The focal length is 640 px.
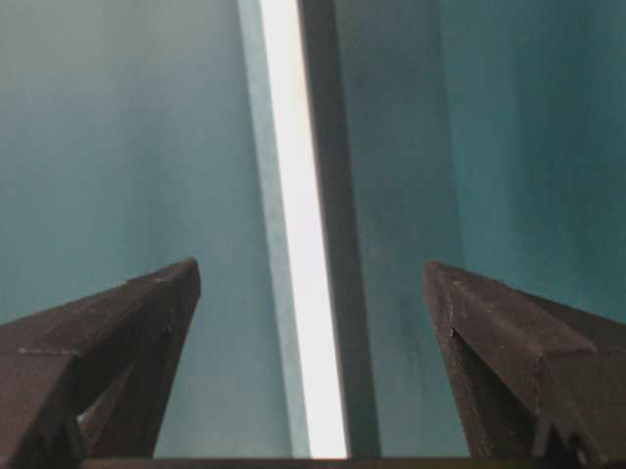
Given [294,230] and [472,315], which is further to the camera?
[294,230]

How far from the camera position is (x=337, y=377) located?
32.0 cm

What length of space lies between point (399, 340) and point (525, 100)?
132mm

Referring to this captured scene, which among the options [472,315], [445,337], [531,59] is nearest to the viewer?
[472,315]

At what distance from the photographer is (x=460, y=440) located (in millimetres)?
315

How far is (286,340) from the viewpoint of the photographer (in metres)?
0.321

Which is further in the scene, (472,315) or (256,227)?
(256,227)

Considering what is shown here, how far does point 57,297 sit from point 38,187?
5.7 centimetres

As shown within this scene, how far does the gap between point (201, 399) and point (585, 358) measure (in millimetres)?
261

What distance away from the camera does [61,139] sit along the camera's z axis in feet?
1.059

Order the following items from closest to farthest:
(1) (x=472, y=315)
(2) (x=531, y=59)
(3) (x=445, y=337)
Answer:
(1) (x=472, y=315) < (3) (x=445, y=337) < (2) (x=531, y=59)

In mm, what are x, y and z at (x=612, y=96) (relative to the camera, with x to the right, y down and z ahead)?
(145, -71, 304)

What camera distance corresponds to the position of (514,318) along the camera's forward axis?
106 millimetres

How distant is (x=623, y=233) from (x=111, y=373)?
26.7cm

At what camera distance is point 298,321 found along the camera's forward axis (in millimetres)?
320

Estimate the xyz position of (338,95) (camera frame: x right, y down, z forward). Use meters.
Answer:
(0.015, -0.073, 0.311)

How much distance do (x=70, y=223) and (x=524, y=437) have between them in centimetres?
26.8

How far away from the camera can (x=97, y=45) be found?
0.319 m

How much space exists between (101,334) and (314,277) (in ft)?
0.716

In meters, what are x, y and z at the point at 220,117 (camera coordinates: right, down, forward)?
(-0.044, -0.063, 0.317)

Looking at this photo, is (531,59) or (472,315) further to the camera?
(531,59)

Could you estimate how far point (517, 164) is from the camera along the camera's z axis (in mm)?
310

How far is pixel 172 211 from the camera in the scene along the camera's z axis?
32.2cm
